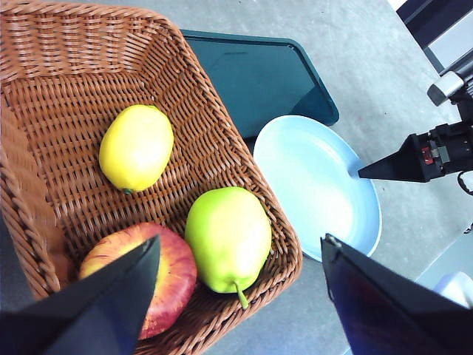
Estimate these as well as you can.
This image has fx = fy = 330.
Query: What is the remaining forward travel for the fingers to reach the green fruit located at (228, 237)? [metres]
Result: Around 0.108 m.
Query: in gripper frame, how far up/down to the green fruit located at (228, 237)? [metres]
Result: 0.055 m down.
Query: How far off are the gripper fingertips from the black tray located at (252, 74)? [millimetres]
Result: Around 388 mm.
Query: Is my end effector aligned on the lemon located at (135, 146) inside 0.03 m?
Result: No.
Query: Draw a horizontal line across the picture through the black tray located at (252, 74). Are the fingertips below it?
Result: Yes.
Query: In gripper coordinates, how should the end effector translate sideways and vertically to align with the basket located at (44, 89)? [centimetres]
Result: 17.7 cm left, 4.0 cm up.
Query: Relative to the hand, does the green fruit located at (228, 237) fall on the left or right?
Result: Left.
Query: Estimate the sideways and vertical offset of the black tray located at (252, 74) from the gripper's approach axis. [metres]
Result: 0.013 m right, 0.042 m up.
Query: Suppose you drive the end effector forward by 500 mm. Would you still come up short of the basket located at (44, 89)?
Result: No.
